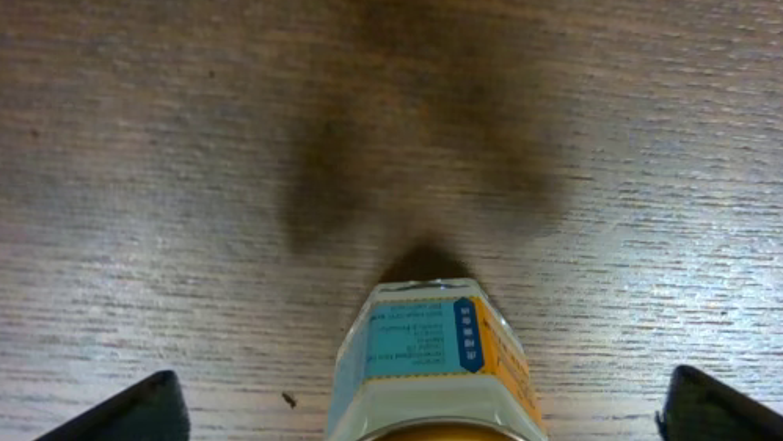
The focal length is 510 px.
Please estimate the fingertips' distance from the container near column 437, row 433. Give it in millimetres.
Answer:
I'd put it at 17 millimetres.
